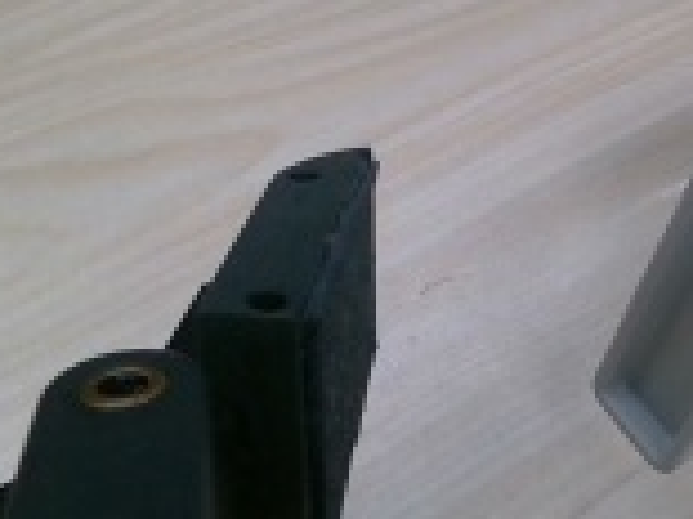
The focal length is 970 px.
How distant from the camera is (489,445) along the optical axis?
19.7cm

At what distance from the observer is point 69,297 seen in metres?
0.218

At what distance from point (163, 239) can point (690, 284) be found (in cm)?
12.4

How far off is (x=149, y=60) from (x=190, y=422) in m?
0.204

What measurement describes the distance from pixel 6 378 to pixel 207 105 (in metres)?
0.085

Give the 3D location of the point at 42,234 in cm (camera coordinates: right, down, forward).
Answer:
(-6.6, -0.6, 22.8)

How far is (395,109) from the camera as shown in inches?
10.04

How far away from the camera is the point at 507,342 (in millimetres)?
212

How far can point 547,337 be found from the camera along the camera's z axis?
0.697 ft

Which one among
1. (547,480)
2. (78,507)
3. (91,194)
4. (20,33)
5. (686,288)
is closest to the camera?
(78,507)

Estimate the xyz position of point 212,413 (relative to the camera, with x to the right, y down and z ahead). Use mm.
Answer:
(-11, 13, 84)

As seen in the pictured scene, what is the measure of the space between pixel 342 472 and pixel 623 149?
0.177m

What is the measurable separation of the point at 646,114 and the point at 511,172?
0.046 meters

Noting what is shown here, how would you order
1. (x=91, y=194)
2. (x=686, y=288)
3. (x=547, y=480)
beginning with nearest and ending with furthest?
(x=686, y=288)
(x=547, y=480)
(x=91, y=194)

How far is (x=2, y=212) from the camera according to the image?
0.232m

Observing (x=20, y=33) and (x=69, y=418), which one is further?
(x=20, y=33)

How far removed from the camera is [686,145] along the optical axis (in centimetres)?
24.9

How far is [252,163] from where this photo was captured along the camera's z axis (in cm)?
24.2

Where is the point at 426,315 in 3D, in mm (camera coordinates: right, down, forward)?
(18, 12, 216)

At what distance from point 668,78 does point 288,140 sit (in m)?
0.109

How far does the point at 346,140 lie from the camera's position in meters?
0.248

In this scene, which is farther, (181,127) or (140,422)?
(181,127)

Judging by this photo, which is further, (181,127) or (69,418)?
(181,127)
